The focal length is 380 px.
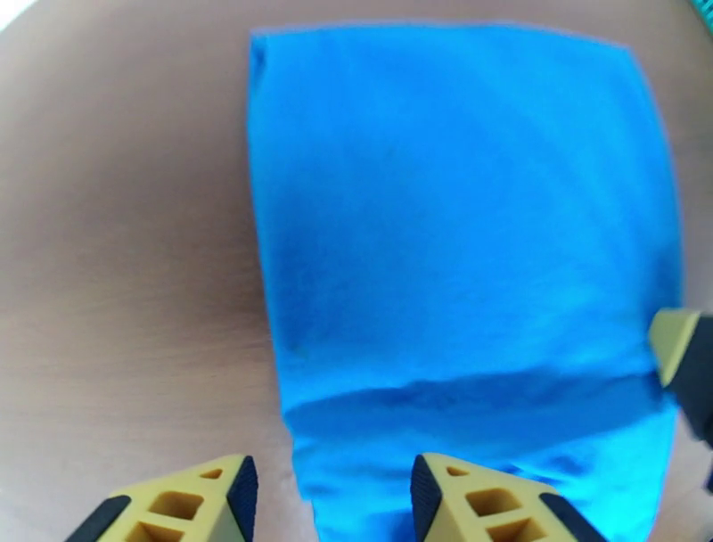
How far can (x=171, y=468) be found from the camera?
0.162 metres

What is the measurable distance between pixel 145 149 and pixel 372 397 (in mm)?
159

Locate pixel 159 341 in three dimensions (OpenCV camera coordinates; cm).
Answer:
(-8.6, 2.8, 16.0)

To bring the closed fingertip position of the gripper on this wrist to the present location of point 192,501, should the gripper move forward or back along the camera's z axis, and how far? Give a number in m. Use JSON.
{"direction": "back", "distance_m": 0.025}

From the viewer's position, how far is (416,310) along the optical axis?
5.93 inches

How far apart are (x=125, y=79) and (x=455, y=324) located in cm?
21.3

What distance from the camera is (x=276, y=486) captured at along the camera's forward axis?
0.160 m

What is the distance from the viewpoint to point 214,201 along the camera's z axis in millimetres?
158

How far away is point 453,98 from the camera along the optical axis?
0.148 meters

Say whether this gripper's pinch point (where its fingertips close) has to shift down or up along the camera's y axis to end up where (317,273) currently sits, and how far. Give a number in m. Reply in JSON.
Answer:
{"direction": "up", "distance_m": 0.052}

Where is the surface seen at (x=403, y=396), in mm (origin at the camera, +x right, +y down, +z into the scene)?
(26, 48, 151)

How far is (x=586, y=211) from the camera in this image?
5.73 inches

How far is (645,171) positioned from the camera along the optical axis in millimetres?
142

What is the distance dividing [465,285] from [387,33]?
12.4cm

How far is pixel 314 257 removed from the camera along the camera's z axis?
5.98 inches

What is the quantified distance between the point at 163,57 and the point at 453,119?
0.507 ft

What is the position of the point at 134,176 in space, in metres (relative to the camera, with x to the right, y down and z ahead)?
(-0.103, -0.052, 0.159)

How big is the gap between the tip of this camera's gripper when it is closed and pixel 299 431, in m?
0.066

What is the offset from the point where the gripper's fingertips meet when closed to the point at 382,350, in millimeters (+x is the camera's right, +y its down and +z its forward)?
(14, -20, 61)

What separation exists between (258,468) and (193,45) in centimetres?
21.8

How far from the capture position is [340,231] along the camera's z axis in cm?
15.2

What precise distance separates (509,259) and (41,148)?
270 millimetres
